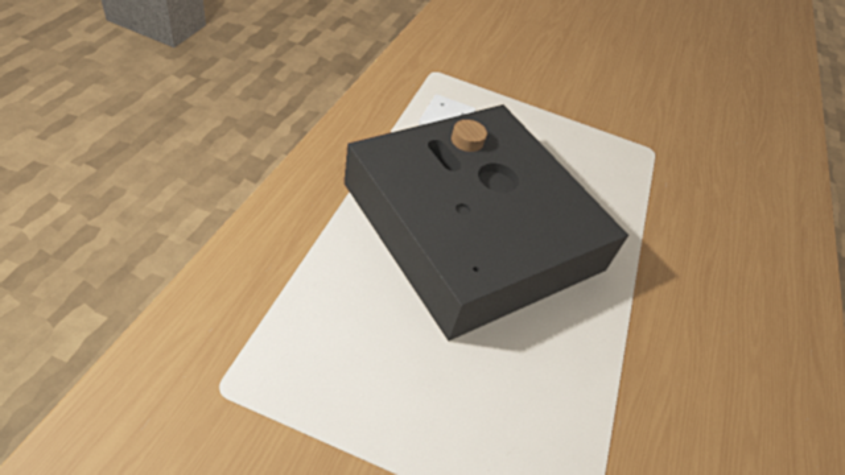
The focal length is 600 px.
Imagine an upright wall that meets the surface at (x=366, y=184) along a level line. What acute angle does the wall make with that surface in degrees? 1 deg.
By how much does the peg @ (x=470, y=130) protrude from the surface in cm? 1.4 centimetres.
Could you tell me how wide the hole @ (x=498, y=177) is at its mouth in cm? 4.2 centimetres.
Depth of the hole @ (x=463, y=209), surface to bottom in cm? 0.4 centimetres.
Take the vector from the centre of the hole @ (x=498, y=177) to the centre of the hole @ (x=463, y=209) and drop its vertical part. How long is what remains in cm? 6.2 centimetres.
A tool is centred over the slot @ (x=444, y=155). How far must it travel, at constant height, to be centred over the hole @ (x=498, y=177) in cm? 5.9 centimetres.
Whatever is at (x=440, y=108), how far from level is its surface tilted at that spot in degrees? 2 deg.
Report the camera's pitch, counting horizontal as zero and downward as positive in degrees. 49 deg.
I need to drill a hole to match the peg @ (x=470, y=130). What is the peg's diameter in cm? 3.4 centimetres.
